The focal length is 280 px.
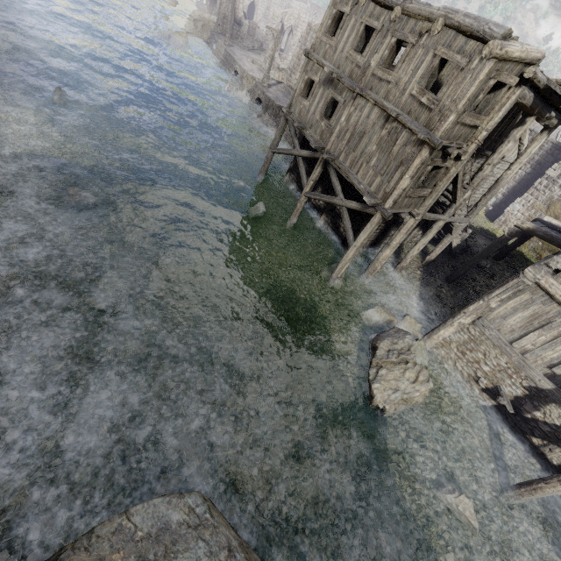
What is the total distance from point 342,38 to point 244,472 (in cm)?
1731

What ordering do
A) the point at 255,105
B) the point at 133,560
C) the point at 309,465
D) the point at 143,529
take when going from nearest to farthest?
the point at 133,560
the point at 143,529
the point at 309,465
the point at 255,105

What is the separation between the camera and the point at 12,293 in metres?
8.22

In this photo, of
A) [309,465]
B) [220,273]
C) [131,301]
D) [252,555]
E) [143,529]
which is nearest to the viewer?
[143,529]

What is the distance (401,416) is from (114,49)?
38.5 meters

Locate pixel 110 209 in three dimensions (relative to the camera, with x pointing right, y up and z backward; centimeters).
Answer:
(-755, 318, -1248)

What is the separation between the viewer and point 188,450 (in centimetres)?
732

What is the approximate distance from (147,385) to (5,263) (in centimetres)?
595

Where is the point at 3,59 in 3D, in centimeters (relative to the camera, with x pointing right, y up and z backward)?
(-1727, 1382, -1752)

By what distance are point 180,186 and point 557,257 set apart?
16912 millimetres

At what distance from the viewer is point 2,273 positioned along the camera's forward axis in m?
8.41

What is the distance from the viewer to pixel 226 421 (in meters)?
8.15

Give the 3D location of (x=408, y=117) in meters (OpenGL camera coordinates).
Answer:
(4.65, 5.93, -10.23)

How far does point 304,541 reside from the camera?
686 cm

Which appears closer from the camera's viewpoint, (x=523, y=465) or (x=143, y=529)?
(x=143, y=529)

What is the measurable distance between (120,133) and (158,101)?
770 centimetres

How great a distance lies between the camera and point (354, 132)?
40.5ft

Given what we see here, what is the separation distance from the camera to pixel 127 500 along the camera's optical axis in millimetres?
6215

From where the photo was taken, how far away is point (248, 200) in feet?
56.4

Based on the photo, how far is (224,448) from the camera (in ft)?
25.1

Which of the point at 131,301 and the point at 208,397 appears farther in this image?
the point at 131,301

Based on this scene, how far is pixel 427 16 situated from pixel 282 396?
44.9ft
